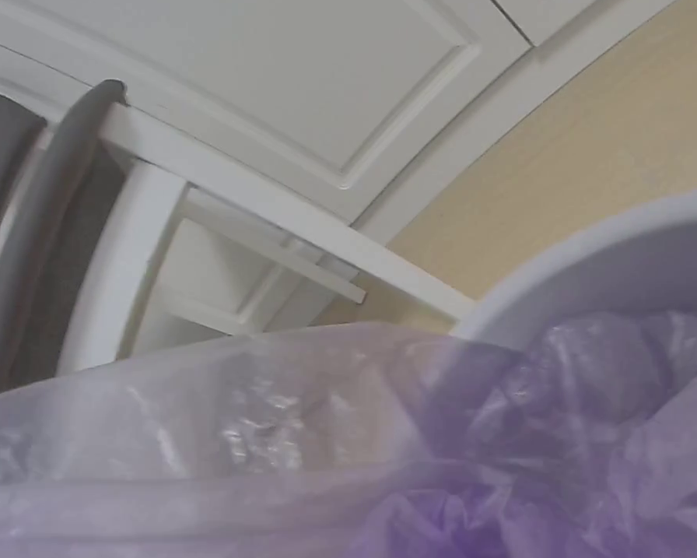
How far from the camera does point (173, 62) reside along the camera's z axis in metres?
0.534

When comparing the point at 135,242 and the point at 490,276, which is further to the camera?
the point at 490,276

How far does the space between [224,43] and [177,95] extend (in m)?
0.099

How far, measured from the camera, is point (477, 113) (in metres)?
0.597

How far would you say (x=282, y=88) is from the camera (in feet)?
1.869

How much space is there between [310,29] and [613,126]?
400 mm

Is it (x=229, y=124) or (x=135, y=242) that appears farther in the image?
(x=229, y=124)

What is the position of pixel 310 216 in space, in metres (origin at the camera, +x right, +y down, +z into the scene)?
(-0.029, -0.048, 0.323)

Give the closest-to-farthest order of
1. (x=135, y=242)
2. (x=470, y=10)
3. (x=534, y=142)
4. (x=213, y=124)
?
(x=135, y=242), (x=470, y=10), (x=534, y=142), (x=213, y=124)

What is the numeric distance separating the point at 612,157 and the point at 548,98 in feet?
0.675

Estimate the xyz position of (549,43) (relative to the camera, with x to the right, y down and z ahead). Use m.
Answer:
(0.259, -0.350, 0.502)

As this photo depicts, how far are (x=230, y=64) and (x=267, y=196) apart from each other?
34.2cm

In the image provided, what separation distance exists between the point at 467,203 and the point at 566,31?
0.961 ft

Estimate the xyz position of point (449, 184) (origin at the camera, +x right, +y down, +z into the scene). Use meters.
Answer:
(0.165, -0.164, 0.680)

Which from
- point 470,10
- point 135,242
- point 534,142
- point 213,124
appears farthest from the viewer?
point 213,124

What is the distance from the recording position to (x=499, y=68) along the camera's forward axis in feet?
1.757

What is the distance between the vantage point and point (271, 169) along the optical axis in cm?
65.8

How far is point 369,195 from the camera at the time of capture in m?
0.699

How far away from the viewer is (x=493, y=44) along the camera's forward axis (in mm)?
510

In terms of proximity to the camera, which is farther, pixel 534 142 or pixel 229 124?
pixel 229 124

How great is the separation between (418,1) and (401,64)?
88mm

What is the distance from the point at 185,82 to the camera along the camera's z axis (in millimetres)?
555

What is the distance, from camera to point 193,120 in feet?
1.951
